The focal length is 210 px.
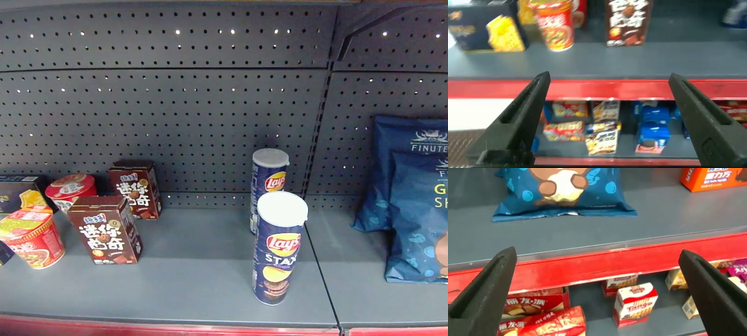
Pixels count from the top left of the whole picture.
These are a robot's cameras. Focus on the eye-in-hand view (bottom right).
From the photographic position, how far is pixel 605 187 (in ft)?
0.957

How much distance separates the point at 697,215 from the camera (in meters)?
0.336

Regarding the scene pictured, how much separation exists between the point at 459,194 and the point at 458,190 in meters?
0.013

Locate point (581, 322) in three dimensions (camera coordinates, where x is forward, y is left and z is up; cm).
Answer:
(50.7, 3.8, -16.8)

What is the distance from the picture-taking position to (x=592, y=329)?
1.961 ft

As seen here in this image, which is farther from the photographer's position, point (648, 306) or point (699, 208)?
point (648, 306)

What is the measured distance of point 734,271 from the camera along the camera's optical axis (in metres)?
0.740

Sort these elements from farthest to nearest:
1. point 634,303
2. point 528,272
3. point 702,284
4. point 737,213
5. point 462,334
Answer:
point 634,303, point 737,213, point 528,272, point 702,284, point 462,334

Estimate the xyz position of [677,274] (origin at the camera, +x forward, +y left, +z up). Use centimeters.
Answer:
(66.8, -24.5, -7.0)

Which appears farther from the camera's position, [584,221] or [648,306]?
[648,306]

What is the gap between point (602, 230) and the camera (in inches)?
11.89

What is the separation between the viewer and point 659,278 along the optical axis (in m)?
0.736

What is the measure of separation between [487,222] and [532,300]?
31.2 cm

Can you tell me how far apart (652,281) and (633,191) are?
418 mm

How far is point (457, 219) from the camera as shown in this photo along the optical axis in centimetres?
29.7

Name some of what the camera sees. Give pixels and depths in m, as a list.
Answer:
- bear-printed bag [562,177]: 0.269 m

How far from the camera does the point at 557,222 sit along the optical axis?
304 mm

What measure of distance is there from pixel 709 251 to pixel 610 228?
14.8 cm
